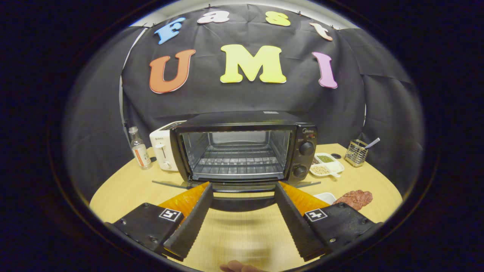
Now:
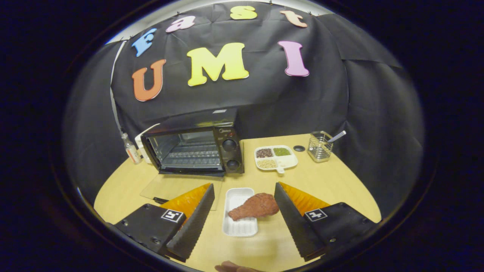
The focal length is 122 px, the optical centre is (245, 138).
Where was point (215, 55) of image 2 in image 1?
[253, 54]
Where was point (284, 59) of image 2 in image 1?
[318, 70]
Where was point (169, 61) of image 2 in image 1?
[200, 53]
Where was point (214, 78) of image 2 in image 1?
[251, 78]
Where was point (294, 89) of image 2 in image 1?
[323, 99]
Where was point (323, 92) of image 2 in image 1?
[345, 105]
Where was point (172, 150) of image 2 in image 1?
[203, 156]
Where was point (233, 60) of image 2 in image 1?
[271, 63]
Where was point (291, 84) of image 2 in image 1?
[322, 94]
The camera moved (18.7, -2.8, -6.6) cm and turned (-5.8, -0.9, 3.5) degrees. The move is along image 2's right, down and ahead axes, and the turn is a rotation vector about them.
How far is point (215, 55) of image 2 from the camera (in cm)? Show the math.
Match in image 1: (253, 54)
Lens distortion: too large to triangulate
Depth by eye ≈ 52.0 cm
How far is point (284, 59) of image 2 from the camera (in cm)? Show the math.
Match in image 1: (318, 70)
Lens distortion: too large to triangulate
Depth by eye ≈ 52.9 cm
